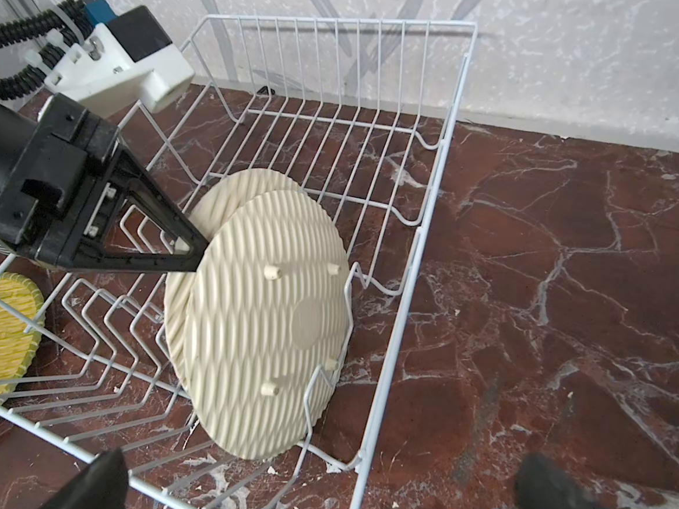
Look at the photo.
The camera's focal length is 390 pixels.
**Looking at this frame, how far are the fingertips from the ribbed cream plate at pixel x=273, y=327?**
16.6 centimeters

